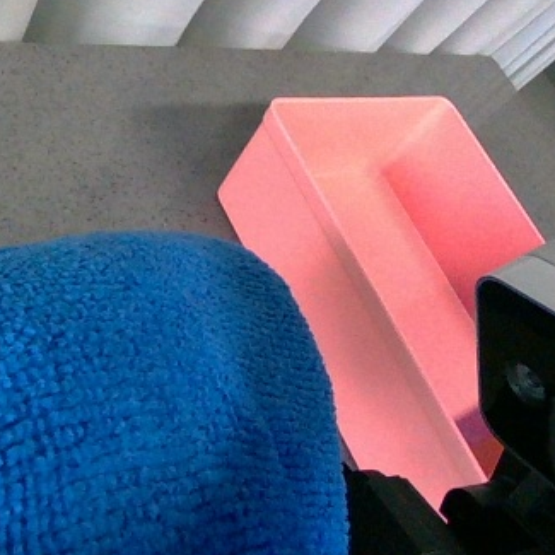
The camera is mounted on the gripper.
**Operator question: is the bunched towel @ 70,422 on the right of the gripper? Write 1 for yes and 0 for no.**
0

